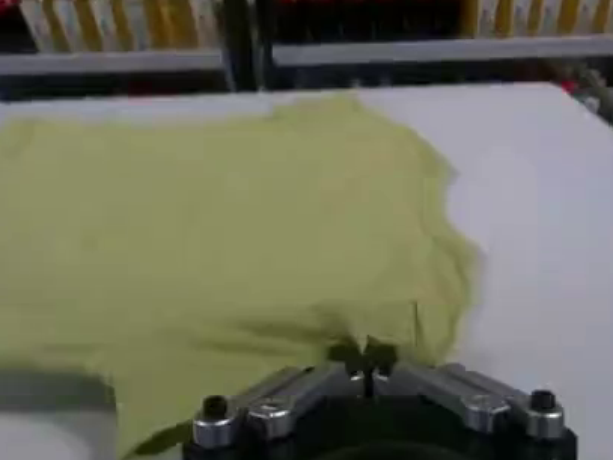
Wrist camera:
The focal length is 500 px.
From the look of it, point column 300, row 71 is fifty-one inches from the camera.
Given point column 59, row 187 and point column 54, row 59, the farther one from the lens is point column 54, row 59.
Relative to the camera, point column 481, row 186 sits at a depth of eighteen inches.
The distance between the camera and point column 192, row 171 comes out to nineteen inches.
